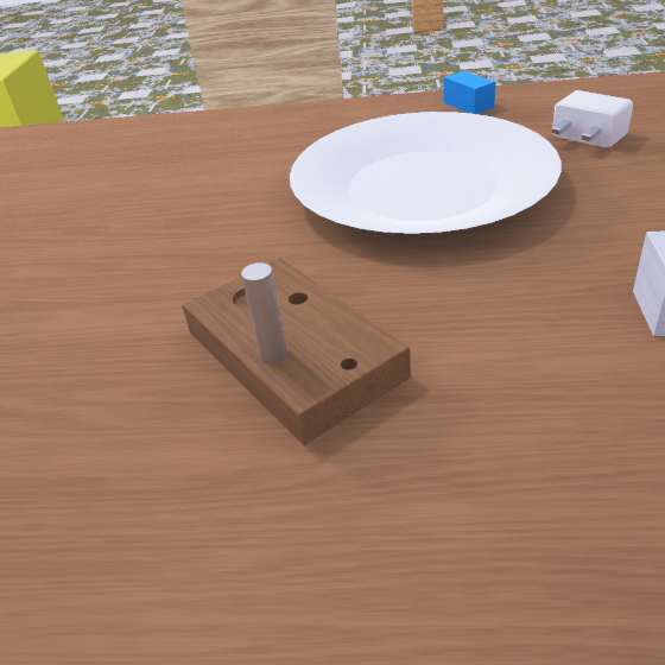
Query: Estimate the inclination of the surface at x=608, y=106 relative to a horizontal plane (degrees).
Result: 1
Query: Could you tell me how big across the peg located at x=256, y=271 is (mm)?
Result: 12
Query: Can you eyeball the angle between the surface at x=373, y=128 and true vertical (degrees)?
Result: 69
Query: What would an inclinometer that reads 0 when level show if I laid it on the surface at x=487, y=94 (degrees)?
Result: 90
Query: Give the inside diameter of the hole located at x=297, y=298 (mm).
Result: 10
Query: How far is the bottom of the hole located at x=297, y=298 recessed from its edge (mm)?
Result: 6
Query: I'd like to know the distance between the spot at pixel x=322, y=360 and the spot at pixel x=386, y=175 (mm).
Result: 206
